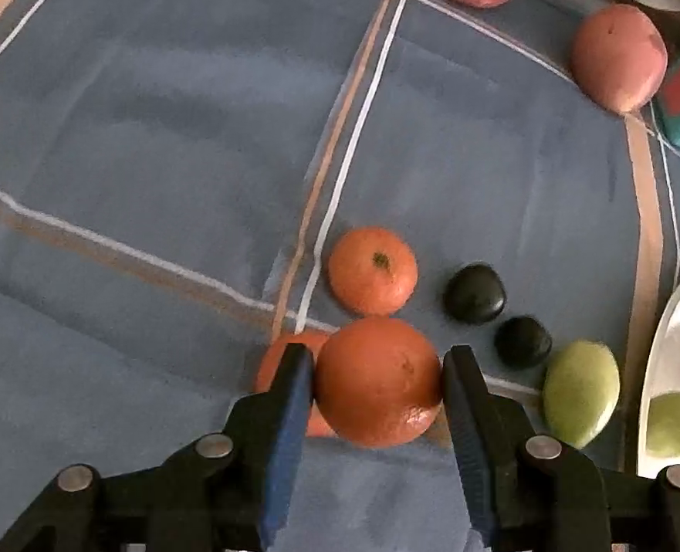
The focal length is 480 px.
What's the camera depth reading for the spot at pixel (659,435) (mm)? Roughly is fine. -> 200 millimeters
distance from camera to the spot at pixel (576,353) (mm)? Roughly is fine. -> 201 millimeters
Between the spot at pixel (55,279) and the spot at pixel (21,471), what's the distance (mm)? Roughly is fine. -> 79 millimeters
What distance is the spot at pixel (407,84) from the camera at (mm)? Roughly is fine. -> 240 millimeters
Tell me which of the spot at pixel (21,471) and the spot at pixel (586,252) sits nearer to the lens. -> the spot at pixel (21,471)
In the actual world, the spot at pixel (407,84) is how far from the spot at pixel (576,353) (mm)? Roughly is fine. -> 164 millimeters
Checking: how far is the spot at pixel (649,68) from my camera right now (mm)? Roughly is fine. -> 247 millimeters
